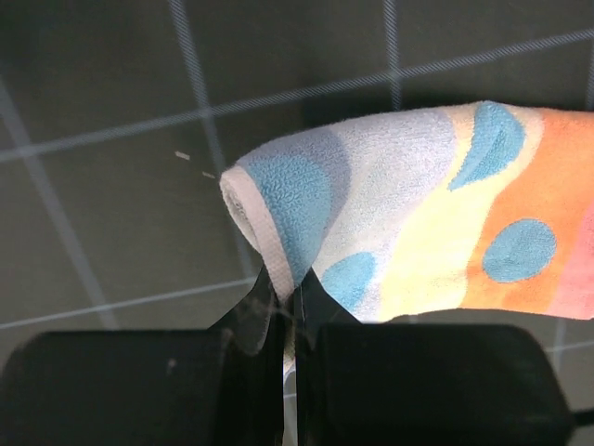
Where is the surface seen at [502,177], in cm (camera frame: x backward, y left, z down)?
(-18.6, -10.5, -2.5)

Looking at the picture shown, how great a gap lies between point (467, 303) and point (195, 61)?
21.0 centimetres

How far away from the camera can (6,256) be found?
8.99 inches

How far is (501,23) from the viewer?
0.19 metres

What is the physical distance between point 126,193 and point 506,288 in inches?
9.38

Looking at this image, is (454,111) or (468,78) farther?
(468,78)

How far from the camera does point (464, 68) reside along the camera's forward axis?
0.637 feet

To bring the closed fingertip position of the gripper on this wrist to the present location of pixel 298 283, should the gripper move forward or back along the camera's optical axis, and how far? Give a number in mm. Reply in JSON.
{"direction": "back", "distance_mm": 36}

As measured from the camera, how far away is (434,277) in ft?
0.70

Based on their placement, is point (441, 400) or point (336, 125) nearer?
point (441, 400)

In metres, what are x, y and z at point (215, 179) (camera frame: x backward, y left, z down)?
(-0.214, 0.048, -0.026)

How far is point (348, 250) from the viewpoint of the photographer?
0.17 m

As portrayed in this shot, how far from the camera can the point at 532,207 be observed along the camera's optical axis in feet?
0.67

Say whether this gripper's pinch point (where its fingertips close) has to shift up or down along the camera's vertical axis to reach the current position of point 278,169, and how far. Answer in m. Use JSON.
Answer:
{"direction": "up", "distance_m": 0.036}

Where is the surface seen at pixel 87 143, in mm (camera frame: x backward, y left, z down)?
(-203, 118, -46)

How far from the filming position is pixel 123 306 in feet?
0.81

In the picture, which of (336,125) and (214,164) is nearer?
(336,125)

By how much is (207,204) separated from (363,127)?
114 mm

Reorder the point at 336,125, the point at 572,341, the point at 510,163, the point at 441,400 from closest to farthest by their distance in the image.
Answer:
the point at 441,400
the point at 336,125
the point at 510,163
the point at 572,341

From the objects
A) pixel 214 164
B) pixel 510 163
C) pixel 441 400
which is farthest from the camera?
pixel 214 164

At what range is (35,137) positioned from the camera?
0.20m

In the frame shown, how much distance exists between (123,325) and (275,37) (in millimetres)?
210

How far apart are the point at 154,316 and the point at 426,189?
0.20 metres

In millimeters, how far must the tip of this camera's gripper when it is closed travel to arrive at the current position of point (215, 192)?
90

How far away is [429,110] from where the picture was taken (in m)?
0.16

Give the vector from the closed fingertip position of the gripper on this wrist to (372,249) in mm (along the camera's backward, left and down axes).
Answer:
(-31, -40, -6)

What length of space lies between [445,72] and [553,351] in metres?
0.23
